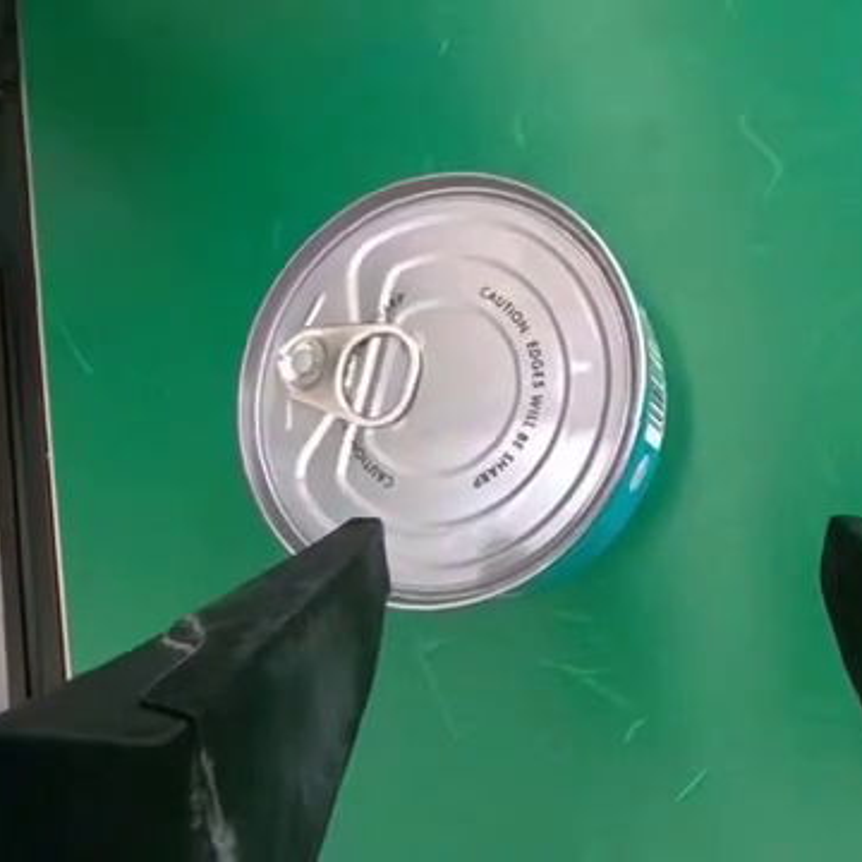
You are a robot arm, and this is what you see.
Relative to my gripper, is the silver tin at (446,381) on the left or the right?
I'd say left.
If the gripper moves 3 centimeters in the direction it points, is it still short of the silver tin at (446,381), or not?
yes
